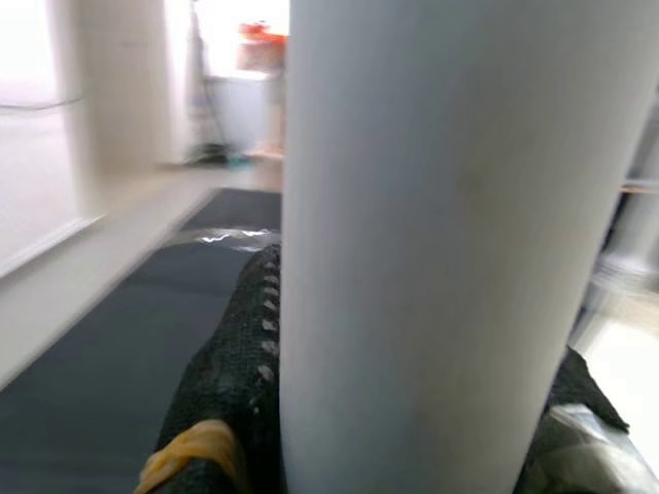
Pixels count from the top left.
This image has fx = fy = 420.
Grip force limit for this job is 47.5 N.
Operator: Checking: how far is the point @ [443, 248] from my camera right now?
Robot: About 2.1 in
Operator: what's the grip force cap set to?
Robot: 47.5 N
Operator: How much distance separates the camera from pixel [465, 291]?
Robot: About 2.2 in
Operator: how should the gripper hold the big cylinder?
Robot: squeeze gently from both sides
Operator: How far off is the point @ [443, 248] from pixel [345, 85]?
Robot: About 0.9 in
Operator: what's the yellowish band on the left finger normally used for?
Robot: holding things together
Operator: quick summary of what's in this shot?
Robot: A large plain grey-white cylinder sits between two dark textured gripper fingers, with a dark strip on the floor and a blurred, bright room behind.
